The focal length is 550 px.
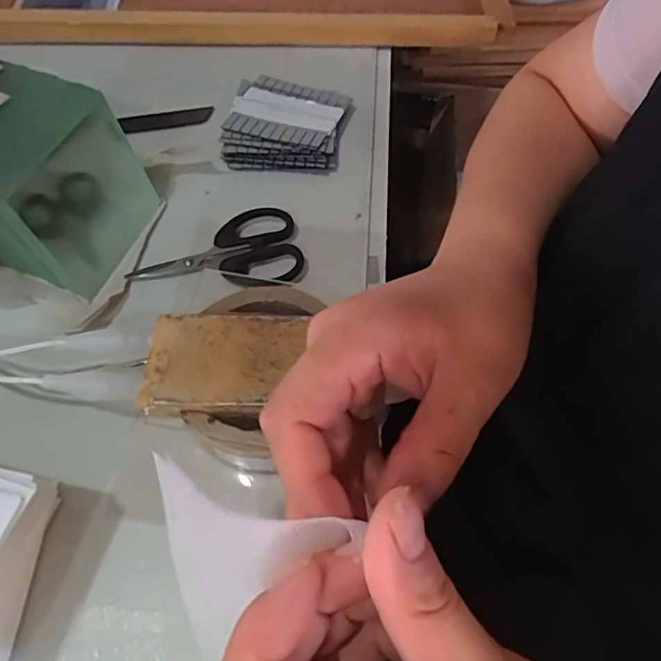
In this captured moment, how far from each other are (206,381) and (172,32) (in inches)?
13.93

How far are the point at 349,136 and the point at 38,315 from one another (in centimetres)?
25.4

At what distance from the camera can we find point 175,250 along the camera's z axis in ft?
1.20

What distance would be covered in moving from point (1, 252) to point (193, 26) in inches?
10.24

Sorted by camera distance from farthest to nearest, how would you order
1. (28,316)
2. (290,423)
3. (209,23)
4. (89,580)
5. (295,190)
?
(209,23)
(295,190)
(28,316)
(89,580)
(290,423)

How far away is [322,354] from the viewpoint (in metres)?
0.18

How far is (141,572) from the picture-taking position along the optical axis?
0.28 m

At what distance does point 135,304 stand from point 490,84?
0.85 m

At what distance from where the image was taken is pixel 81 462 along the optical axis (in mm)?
299

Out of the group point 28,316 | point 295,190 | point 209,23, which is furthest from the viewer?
point 209,23

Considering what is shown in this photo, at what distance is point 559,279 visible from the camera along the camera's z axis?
23.7 centimetres

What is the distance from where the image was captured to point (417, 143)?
1.05 m

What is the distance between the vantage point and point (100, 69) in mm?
489

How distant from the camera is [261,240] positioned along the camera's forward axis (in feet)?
1.21

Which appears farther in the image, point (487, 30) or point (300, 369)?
point (487, 30)

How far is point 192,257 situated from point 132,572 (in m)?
0.18

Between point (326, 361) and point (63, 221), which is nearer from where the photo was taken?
point (326, 361)

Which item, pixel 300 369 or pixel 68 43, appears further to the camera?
pixel 68 43

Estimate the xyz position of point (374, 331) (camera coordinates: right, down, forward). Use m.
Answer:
(0.014, 0.000, 0.181)

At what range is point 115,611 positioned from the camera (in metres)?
0.27

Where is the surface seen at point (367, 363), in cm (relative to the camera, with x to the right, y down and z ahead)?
(1.2, 1.0, 18.0)

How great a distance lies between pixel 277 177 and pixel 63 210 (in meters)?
0.16

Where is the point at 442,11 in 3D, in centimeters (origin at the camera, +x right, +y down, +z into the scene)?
(10.2, -29.0, 47.8)
